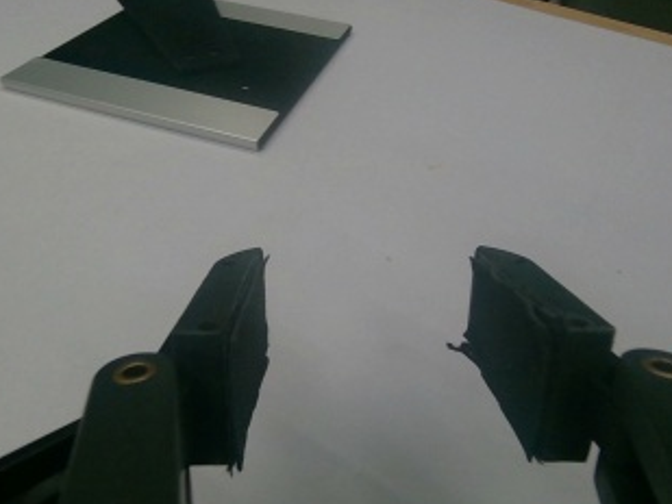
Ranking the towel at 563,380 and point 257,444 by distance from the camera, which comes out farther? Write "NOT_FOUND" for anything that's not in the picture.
NOT_FOUND
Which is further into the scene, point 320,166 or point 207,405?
point 320,166
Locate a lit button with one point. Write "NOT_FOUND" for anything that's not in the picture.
NOT_FOUND
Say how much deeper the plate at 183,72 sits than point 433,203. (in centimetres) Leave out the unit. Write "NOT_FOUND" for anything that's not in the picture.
5.3
